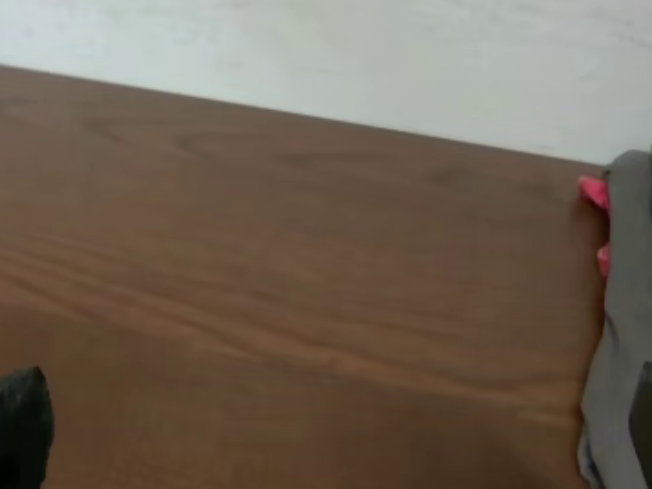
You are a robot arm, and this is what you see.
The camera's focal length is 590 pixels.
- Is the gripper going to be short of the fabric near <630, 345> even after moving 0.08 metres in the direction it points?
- yes
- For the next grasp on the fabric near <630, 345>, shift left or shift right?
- right
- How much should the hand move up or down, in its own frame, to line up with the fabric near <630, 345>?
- down 0.137 metres
